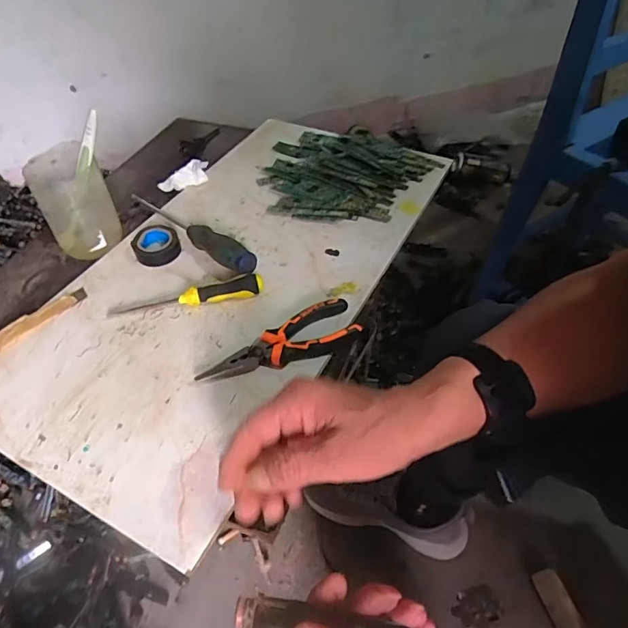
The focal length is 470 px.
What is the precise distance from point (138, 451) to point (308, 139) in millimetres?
488

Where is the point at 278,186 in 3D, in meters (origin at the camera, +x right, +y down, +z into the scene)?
(-0.046, -0.164, 0.613)

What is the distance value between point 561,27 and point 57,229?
3.794 feet

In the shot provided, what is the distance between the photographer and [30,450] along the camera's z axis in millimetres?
364

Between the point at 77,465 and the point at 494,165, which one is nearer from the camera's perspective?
the point at 77,465

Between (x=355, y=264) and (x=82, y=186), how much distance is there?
298 millimetres

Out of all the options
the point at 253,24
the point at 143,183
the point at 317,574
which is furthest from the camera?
the point at 253,24

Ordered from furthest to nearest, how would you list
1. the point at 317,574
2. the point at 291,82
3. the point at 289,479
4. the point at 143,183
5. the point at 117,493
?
the point at 291,82 > the point at 317,574 > the point at 143,183 > the point at 117,493 > the point at 289,479

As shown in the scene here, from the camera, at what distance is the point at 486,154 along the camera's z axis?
1.20 meters

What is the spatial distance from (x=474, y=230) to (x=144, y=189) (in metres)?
0.78

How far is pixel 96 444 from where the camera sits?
0.37 meters

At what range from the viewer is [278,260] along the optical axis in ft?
1.73

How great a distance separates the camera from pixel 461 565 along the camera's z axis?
2.332ft

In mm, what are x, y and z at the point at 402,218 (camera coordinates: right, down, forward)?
(102, -111, 560)

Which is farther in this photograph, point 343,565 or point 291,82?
point 291,82

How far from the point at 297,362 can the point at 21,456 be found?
242mm

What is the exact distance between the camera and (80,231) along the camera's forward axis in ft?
1.73

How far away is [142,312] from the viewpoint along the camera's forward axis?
0.47 meters

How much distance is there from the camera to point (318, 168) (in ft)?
1.97

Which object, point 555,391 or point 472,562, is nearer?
point 555,391

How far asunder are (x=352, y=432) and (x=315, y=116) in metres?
1.13

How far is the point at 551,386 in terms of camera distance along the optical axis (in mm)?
352

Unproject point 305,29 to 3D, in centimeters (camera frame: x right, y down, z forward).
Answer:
(-2.2, -64.5, 110.6)
